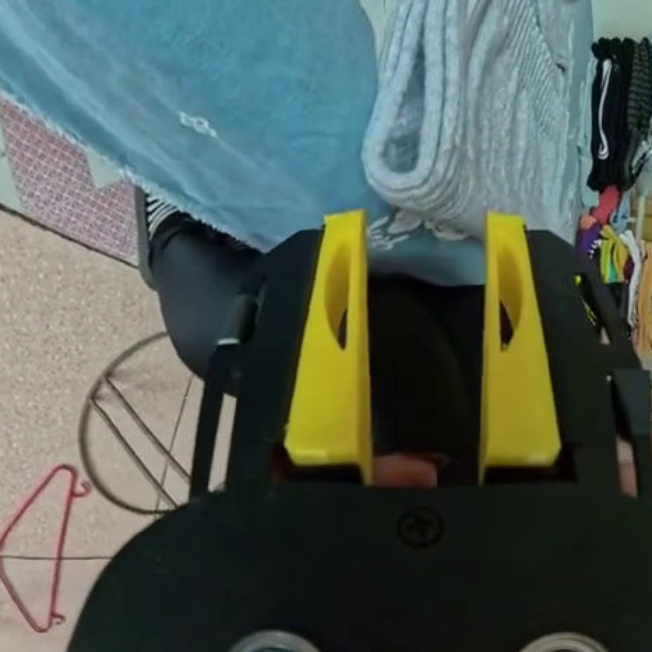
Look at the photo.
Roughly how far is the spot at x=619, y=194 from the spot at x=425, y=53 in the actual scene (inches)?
around 67.6 inches

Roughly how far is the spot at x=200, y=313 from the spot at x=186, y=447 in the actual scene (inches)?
around 29.4 inches

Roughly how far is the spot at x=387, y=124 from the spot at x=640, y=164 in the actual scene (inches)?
around 50.2 inches

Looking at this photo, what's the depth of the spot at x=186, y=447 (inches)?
around 41.8 inches

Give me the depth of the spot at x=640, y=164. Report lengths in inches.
around 36.7 inches

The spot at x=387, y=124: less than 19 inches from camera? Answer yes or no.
yes

